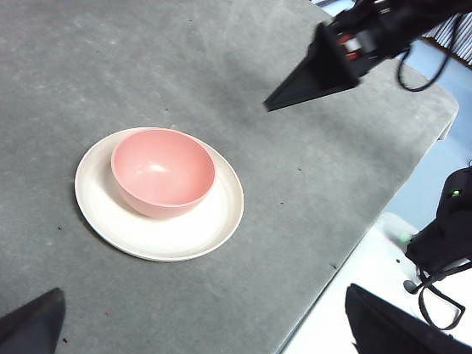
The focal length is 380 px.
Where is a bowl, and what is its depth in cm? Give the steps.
Pixel: (162, 170)
Edge pixels: (142, 129), (184, 212)
Size in pixels = √((184 − 142)² + (212 − 129)²) = 93 px
True size ≈ 11.4 cm
Distance from the camera = focal length × true size ÷ size in pixels = 380 × 11.4 ÷ 93 = 46.6 cm
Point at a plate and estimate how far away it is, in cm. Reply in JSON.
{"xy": [184, 242], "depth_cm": 44.4}
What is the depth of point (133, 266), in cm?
41.6
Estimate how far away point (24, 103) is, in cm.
51.7
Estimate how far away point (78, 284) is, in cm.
38.8
